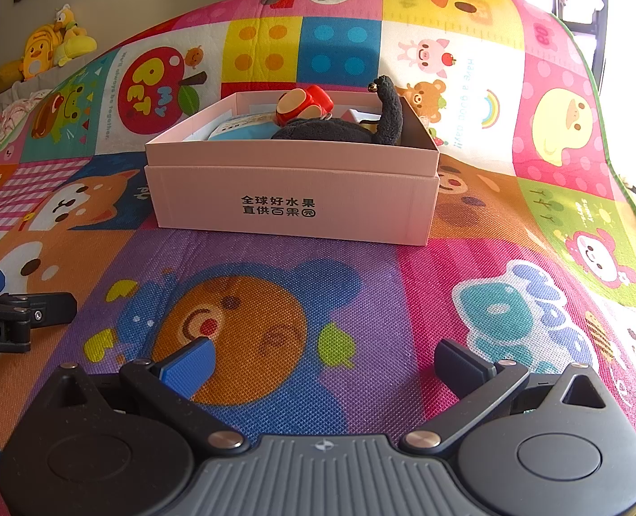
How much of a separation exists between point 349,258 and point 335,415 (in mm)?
107

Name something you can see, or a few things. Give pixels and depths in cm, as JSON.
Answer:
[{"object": "pink cardboard box", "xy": [292, 196], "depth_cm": 20.9}, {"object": "play mat", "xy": [476, 274], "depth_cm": 19.6}, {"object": "black plush toy", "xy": [341, 128], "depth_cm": 20.6}]

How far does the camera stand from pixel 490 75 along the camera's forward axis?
349mm

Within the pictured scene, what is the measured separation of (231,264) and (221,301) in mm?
33

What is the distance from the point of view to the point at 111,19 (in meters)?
0.920

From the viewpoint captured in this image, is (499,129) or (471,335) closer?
(471,335)

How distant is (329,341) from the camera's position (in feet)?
0.525

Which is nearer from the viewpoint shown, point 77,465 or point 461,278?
point 77,465

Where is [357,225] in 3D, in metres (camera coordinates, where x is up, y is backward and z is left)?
(0.021, -0.216, -0.026)

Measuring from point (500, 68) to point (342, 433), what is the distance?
0.455 meters

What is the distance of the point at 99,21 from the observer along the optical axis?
0.916m

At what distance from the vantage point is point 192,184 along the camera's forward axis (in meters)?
0.211

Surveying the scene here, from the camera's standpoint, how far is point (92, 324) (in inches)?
6.33

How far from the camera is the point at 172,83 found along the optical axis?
38.1 cm

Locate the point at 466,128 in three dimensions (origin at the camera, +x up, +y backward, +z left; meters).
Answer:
(0.172, -0.387, -0.194)

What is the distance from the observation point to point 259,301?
0.182 metres

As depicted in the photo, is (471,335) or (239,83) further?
(239,83)

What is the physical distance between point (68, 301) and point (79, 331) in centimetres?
1.9
